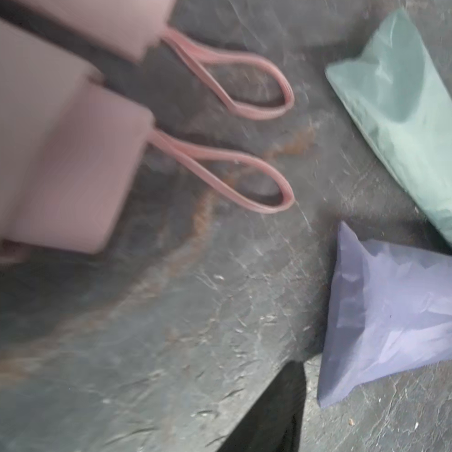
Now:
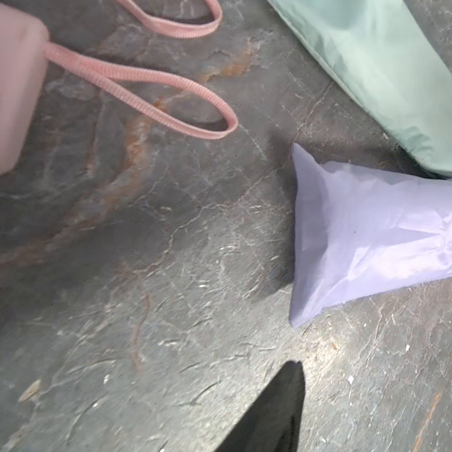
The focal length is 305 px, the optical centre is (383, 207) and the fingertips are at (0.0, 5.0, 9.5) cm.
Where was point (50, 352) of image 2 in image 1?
[94, 421]
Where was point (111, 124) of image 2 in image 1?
[184, 196]
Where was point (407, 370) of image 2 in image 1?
[414, 449]
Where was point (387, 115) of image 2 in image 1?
[424, 197]
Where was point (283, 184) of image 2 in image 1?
[322, 255]
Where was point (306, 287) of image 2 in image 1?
[339, 367]
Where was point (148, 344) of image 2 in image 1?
[182, 415]
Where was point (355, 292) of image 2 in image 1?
[381, 373]
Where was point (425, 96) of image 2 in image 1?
out of view
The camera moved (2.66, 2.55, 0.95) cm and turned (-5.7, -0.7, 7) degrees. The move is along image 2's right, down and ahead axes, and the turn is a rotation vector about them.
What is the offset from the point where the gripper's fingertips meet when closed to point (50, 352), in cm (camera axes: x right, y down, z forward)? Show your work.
In image 1: (94, 421)
Lens distortion: small
Corrected for the turn = (94, 421) rotated by (5.7, 0.7, -7) degrees = (144, 407)
Shift in x = 144 - 50 = 94 px
Pixels from centre = 144 - 383 = -239 px
Depth = (focal length × move right - pixels from centre × move ahead) / shift = (305 × 2.66 - (-239) × 0.95) / 94 = (811.3 - (-227.05)) / 94 = 1038.35 / 94 = 11.0 cm
Right of the camera ≈ -12.0 cm
Down from the camera ≈ 4.9 cm
Offset = (right, down, depth) - fingertips = (-12.0, 4.9, 11.0) - (0.0, 5.0, 9.5) = (-12.0, -0.1, 1.5) cm
Between the fingers? no
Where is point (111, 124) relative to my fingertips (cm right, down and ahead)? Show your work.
In image 1: (184, 196)
Lens distortion: small
Corrected for the turn = (184, 196) rotated by (5.7, 0.7, -7) degrees = (187, 190)
Shift in x = 187 - 111 = 76 px
Pixels from centre = 187 - 383 = -196 px
Depth = (focal length × move right - pixels from centre × move ahead) / shift = (305 × 2.66 - (-196) × 0.95) / 76 = (811.3 - (-186.2)) / 76 = 997.5 / 76 = 13.1 cm
Right of the camera ≈ -11.7 cm
Down from the camera ≈ -3.3 cm
Offset = (right, down, depth) - fingertips = (-11.7, -3.3, 13.1) - (0.0, 5.0, 9.5) = (-11.7, -8.3, 3.6) cm
Between the fingers? no
